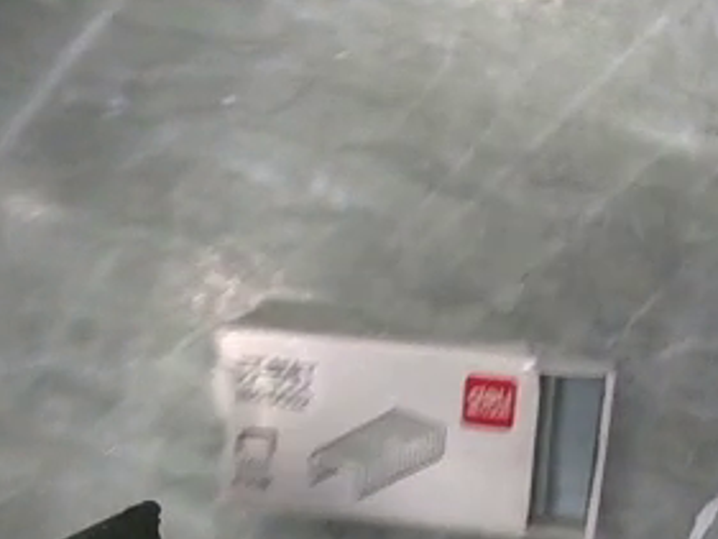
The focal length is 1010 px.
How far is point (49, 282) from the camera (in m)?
0.181
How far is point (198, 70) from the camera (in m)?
0.169
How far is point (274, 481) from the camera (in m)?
0.170
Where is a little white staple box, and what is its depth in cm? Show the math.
Location: (353, 422)
Opposite edges: (215, 396), (603, 449)
Size in the image = sqrt((603 - 215)^2 + (449 - 396)^2) = 392 px
True size ≈ 6.7 cm
Depth = focal length * true size / size in the image = 1010 * 6.7 / 392 = 17.3 cm
